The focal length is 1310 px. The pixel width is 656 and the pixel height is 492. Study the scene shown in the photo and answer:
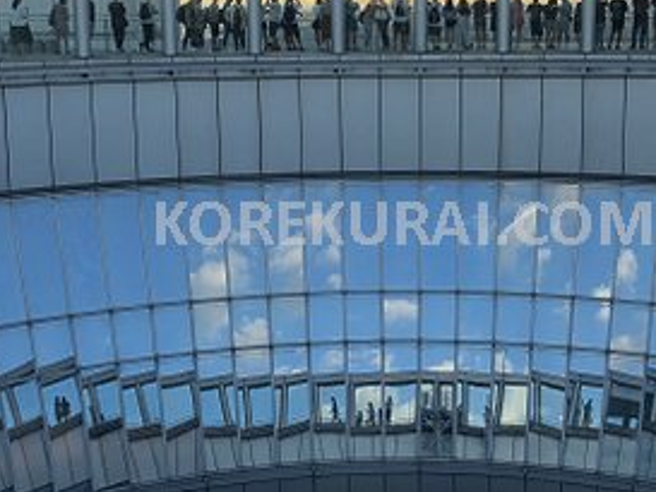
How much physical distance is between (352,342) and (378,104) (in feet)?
15.0

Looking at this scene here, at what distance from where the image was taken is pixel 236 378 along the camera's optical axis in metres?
24.5

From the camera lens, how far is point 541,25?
25.7 meters

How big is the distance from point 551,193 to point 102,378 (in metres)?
9.00

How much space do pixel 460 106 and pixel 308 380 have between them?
594cm

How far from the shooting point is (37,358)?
23.0m

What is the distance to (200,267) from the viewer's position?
24791 mm

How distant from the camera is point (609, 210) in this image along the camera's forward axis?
2459cm

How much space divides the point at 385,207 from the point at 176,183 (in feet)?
13.2

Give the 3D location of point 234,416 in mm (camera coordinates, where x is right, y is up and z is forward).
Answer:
(-1709, -3127, 24285)

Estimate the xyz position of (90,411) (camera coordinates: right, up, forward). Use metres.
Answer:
(-4.13, -2.89, 23.21)

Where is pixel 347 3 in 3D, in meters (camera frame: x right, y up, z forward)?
(0.39, 4.81, 25.98)

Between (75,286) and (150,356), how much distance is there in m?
1.85

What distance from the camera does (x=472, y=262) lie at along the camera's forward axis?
82.9 ft

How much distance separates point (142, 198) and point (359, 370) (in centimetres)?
519

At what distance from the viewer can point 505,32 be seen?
25.6m

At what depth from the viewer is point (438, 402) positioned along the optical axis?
81.0ft

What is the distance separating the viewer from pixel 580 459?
2351cm
